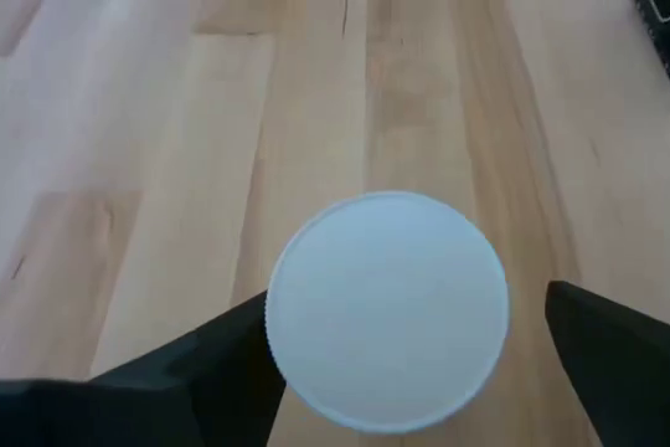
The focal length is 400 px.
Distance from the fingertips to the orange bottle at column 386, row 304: 3.7 centimeters.
